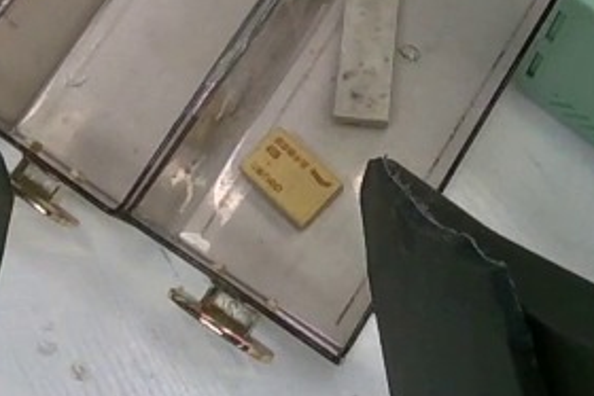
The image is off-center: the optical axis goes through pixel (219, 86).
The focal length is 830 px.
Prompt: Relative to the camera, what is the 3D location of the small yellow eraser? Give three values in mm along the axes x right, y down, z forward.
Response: (23, 30, 301)

